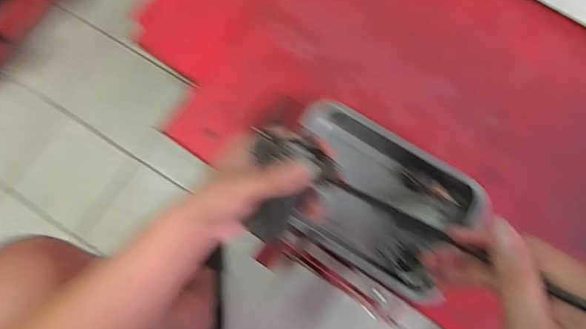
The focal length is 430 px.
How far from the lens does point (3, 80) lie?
948 millimetres

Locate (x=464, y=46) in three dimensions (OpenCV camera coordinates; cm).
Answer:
(33.7, -23.4, 83.6)

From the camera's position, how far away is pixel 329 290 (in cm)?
85.0

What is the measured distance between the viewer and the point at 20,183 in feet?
3.047

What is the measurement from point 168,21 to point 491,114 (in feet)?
2.113

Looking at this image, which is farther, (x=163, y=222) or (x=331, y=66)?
(x=331, y=66)

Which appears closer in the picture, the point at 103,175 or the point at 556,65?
the point at 556,65

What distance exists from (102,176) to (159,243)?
633 millimetres

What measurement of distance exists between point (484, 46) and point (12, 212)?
1.030m

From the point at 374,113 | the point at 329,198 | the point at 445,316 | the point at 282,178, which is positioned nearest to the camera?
the point at 282,178

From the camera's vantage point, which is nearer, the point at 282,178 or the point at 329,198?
the point at 282,178

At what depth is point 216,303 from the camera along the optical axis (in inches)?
32.32

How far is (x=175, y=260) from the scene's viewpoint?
0.381 m

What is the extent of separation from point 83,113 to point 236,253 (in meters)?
0.461

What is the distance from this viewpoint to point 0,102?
94.7cm

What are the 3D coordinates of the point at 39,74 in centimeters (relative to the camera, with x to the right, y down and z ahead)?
(-56.4, -20.2, 95.3)

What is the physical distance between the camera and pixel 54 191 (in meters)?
0.926

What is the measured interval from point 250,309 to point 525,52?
73.4 centimetres

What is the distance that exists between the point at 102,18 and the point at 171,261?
813 mm

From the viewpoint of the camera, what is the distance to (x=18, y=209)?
3.022 feet

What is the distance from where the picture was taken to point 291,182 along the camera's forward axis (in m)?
0.341

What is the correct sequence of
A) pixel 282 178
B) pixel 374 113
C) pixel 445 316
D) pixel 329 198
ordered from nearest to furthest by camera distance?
1. pixel 282 178
2. pixel 445 316
3. pixel 329 198
4. pixel 374 113

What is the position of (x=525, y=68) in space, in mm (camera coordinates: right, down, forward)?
(439, -182, 803)
